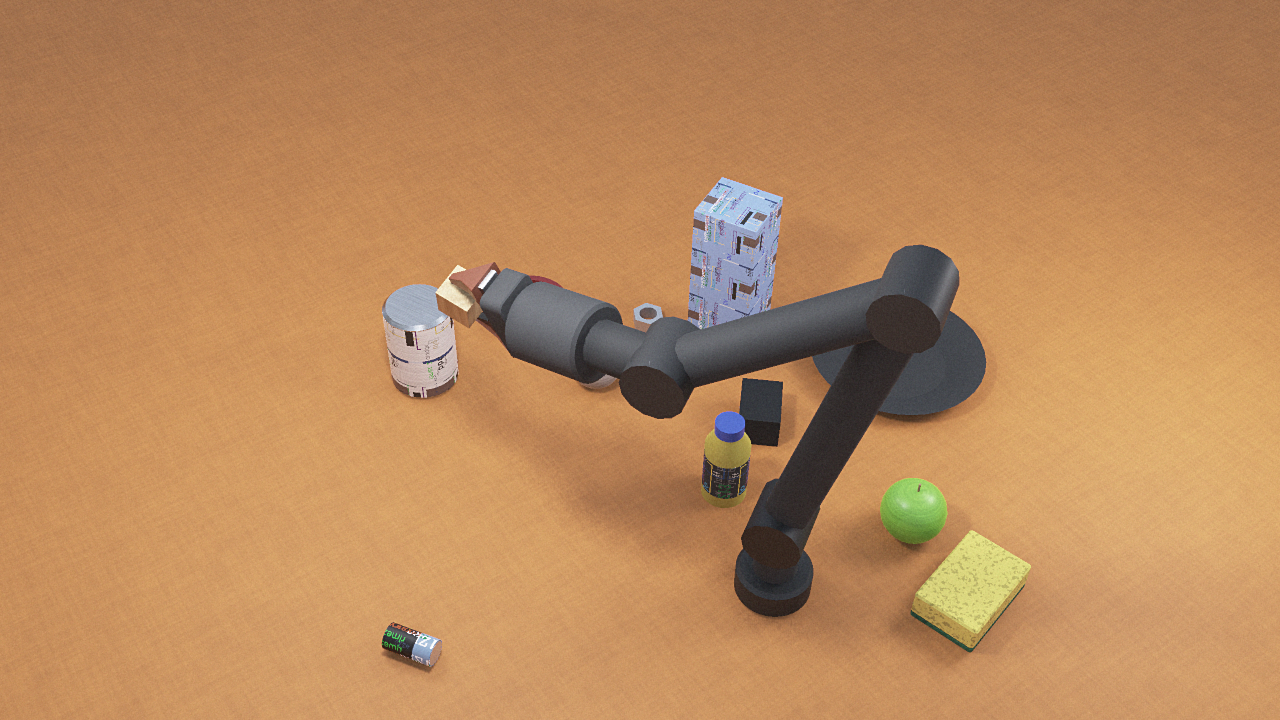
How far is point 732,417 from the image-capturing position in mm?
1391

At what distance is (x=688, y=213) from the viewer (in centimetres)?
178.8

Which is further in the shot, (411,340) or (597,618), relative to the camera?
(411,340)

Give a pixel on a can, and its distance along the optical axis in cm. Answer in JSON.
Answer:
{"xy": [419, 342], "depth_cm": 148.1}

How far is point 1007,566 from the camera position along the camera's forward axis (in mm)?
1355

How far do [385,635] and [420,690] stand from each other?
0.199 feet

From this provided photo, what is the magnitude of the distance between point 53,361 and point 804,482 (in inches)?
34.94

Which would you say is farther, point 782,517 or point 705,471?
point 705,471

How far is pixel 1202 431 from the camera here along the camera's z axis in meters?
1.533

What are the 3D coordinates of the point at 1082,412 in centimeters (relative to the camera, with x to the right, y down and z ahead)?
(49.1, 5.8, 155.0)

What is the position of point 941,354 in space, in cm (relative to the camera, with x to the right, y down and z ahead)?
(34.7, -0.6, 160.6)

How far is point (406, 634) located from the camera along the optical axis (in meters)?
1.295

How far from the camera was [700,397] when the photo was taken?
61.24 inches

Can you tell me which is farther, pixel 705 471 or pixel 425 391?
pixel 425 391

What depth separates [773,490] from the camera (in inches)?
49.96

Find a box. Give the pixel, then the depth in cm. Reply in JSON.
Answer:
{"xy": [761, 410], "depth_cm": 148.9}

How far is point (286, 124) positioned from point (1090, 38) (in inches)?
46.88

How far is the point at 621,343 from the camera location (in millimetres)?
1143

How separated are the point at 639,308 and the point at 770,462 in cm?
26.3
